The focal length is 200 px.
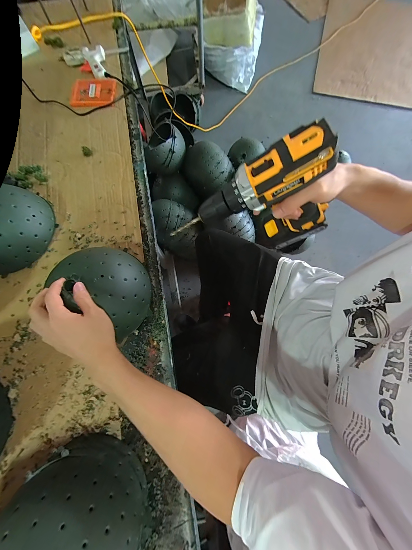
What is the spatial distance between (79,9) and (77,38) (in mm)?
101

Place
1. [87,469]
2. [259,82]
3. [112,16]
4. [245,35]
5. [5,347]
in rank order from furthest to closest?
[259,82], [245,35], [112,16], [5,347], [87,469]

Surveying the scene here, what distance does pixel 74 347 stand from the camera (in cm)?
27.8

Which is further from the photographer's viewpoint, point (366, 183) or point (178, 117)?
point (178, 117)

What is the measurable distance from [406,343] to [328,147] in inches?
9.19

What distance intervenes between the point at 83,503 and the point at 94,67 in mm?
999

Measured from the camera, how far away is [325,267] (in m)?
1.226

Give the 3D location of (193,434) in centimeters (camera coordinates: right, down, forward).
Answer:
(-1.6, 19.8, 24.2)

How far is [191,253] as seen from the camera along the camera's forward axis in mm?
1017

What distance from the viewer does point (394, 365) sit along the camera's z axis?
0.738 ft

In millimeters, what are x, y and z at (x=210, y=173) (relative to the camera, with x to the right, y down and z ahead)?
(20, -470, 904)

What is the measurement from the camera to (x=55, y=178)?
0.509 meters

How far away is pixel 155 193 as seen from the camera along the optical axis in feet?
3.334

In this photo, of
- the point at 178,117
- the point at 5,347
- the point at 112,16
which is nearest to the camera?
the point at 5,347

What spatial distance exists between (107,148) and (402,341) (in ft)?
2.347

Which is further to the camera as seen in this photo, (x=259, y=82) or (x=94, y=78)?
(x=259, y=82)

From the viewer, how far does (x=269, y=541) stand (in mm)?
182

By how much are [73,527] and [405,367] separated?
0.437 metres

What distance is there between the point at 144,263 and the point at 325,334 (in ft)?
1.331

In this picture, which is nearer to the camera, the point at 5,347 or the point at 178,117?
the point at 5,347

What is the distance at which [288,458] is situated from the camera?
2.298 feet

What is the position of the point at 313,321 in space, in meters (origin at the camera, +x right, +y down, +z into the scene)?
(0.222, 0.097, 0.404)

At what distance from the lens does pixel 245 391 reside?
1.498 feet
